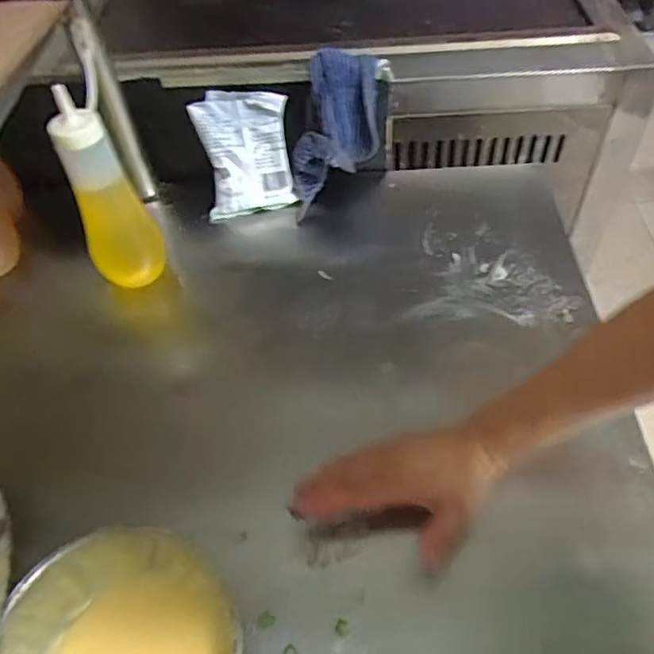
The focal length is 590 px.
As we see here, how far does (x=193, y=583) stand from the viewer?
437mm

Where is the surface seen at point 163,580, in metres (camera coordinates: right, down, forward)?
(-0.121, 0.188, 0.438)

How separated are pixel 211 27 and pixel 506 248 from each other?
887mm

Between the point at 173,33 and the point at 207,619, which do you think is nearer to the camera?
the point at 207,619

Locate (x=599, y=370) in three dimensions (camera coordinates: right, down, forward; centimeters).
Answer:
(20.2, 3.2, 43.9)

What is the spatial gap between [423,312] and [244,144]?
0.297 m

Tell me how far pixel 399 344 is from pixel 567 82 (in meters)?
0.448

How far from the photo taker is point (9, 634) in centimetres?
40.7

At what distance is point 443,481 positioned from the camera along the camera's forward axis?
0.461m

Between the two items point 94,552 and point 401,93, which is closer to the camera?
point 94,552

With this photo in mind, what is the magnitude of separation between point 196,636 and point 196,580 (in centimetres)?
3.7

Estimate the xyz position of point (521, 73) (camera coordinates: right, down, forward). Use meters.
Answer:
(0.260, -0.338, 0.788)

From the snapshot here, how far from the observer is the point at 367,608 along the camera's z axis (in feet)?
1.484

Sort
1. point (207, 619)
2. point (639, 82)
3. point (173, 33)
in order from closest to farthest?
1. point (207, 619)
2. point (639, 82)
3. point (173, 33)

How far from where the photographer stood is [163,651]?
0.418 meters

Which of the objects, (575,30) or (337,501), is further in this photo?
(575,30)

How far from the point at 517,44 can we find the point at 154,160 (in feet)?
1.711

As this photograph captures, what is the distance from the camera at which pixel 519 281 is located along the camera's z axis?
651 mm

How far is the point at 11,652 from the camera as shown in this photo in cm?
40.4

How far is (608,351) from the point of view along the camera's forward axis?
436 millimetres

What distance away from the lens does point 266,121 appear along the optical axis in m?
0.704

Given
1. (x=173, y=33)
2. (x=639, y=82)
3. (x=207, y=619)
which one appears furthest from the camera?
(x=173, y=33)

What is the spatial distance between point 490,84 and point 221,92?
36.6 cm
